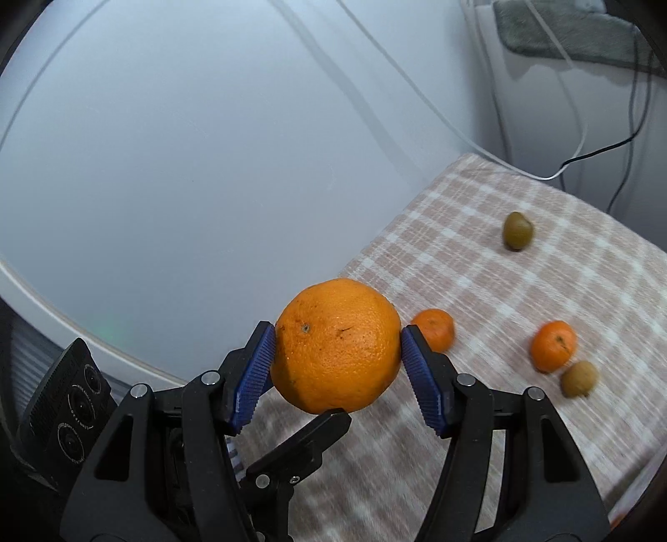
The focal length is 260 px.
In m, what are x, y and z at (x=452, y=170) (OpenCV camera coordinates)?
(0.150, -0.118, 0.288)

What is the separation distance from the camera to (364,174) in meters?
0.255

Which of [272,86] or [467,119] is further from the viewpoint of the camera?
[467,119]

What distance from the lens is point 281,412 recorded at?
0.711ft

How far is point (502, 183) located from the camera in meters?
0.238

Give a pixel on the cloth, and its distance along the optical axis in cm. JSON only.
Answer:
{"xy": [541, 271], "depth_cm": 16.7}

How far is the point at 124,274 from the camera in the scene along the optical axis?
177 millimetres

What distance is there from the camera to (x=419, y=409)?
0.164 m

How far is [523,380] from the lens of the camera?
5.28 inches

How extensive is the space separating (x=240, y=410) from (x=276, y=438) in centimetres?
18.4

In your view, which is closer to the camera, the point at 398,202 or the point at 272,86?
the point at 272,86

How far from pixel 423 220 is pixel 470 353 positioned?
15.4 centimetres

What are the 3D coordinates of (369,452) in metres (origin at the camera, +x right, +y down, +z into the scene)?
(0.027, 0.147, 0.159)

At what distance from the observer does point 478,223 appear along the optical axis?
0.231 metres

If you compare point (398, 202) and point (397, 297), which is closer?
point (397, 297)

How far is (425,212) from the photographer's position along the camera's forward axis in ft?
0.900

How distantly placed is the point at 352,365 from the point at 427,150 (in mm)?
276

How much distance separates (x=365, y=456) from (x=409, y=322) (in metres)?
0.122
